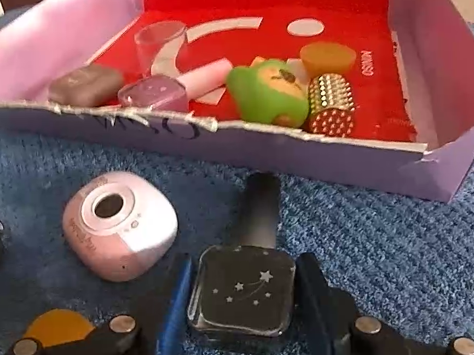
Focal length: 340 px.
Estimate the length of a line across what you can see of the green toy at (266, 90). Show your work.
Real span ≈ 4.4 cm
Edges: (226, 85), (306, 96)
Apparent span = sqrt((306 - 226)^2 + (96 - 85)^2) = 81 px
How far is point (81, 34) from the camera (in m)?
0.282
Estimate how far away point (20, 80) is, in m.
0.225
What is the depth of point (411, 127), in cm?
18.3
